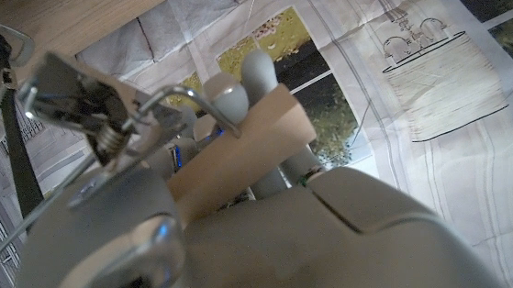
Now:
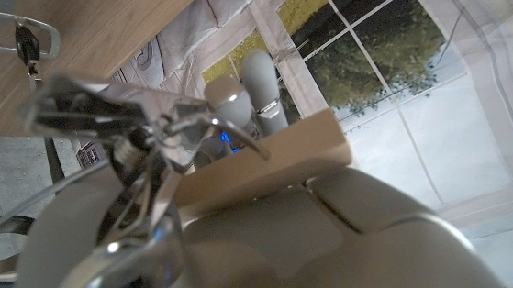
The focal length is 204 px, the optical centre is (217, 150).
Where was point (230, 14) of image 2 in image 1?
[168, 49]
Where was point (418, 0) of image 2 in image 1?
[338, 85]
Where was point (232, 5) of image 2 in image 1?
[170, 41]
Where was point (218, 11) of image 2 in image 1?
[154, 43]
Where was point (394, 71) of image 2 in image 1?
[319, 145]
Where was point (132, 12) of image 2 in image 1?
[36, 28]
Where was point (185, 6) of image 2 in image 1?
[114, 29]
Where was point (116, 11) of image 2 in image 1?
[9, 25]
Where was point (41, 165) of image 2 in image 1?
out of view
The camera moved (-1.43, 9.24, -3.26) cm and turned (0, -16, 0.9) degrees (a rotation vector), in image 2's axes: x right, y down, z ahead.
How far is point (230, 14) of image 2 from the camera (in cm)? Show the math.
Same point in image 1: (168, 49)
Lens distortion: small, but non-square pixels can throw off triangulation
Depth ≈ 44.9 cm
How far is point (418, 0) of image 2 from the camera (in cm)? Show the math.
Same point in image 1: (338, 85)
Lens distortion: small, but non-square pixels can throw off triangulation
Depth ≈ 27.4 cm
